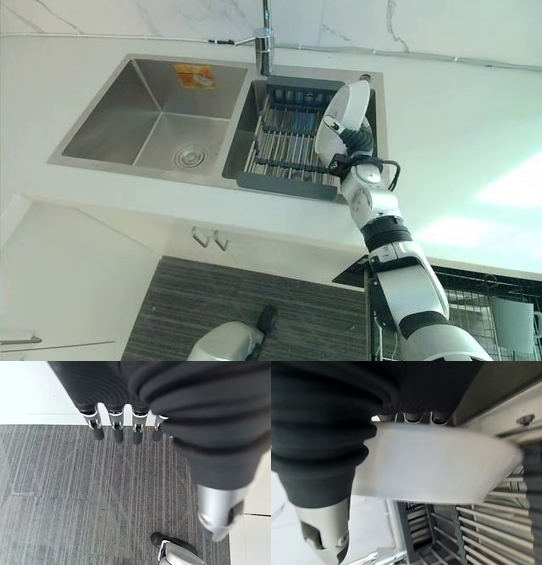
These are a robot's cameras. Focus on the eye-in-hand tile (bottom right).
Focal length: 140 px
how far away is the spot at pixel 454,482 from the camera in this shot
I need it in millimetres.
109 millimetres
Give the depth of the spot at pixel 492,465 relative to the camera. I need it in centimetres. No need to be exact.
11 centimetres
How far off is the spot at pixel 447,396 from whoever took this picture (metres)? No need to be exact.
0.08 metres
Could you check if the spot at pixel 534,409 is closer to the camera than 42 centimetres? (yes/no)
yes
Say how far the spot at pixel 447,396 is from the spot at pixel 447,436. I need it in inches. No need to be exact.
1 inch
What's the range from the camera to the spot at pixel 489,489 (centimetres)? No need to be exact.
12 centimetres
